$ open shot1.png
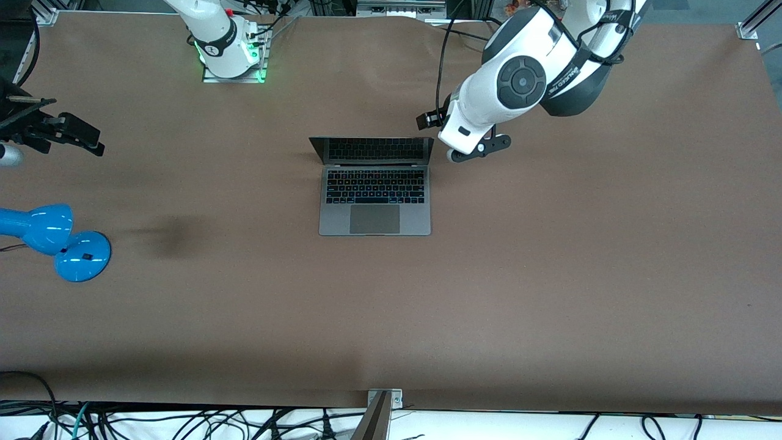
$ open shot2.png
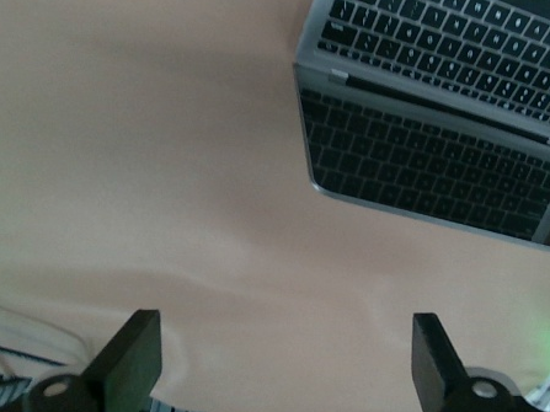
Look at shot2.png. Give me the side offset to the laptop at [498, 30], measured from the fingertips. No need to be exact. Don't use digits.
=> Right: sixteen centimetres
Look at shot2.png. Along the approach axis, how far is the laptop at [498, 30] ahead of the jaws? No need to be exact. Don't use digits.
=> Twenty-four centimetres
